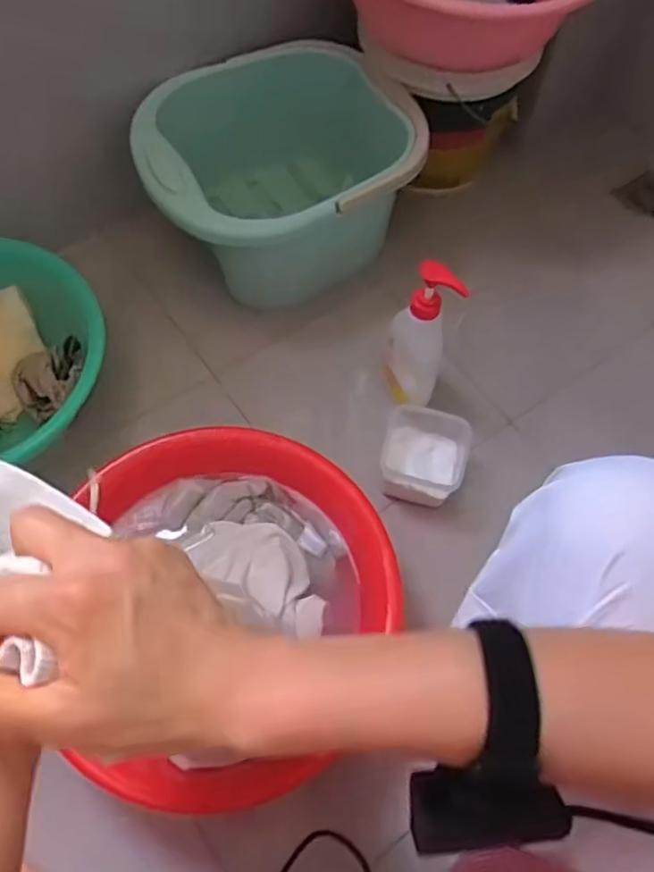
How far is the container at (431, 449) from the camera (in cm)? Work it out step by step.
Opposite edges: (433, 409), (412, 503)
Real size ~ 12.7 cm
Size in the image = sqrt((433 - 412)**2 + (503 - 409)**2) = 96 px
Focal length ~ 650 px
Distance = focal length * real size / size in the image = 650 * 12.7 / 96 = 86.0 cm
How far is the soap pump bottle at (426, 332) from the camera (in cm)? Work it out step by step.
Opposite edges: (445, 265), (396, 397)
Real size ~ 17.7 cm
Size in the image = sqrt((445 - 396)**2 + (397 - 265)**2) = 141 px
Distance = focal length * real size / size in the image = 650 * 17.7 / 141 = 81.6 cm
